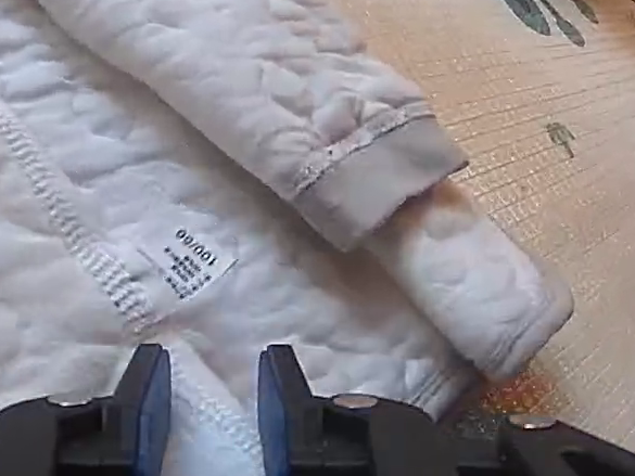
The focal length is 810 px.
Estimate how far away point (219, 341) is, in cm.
19.3
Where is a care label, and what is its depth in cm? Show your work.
Pixel: (188, 258)
Opposite edges: (172, 228), (211, 283)
Size in pixels = √((211 - 172)² + (283 - 228)²) = 67 px
True size ≈ 1.7 cm
Distance = focal length × true size / size in pixels = 810 × 1.7 / 67 = 20.6 cm
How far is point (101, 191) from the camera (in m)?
0.206
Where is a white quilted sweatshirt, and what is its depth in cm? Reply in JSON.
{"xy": [79, 107], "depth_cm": 22.0}
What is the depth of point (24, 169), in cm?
17.3
